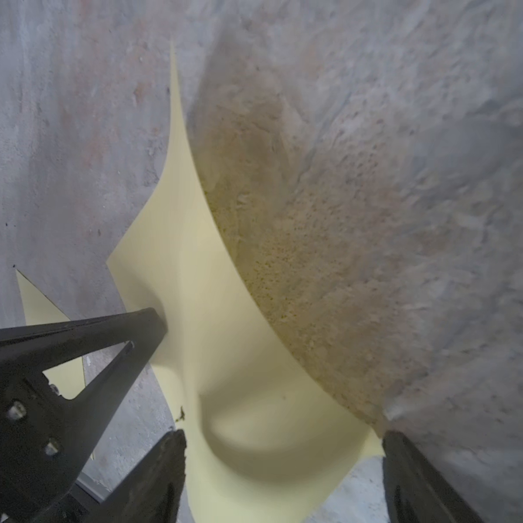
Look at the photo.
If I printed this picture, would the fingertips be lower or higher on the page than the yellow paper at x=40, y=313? Lower.
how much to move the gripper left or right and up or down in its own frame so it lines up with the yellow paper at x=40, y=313 Left by 0.246 metres / down by 0.075 metres.
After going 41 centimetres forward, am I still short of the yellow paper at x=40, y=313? No.
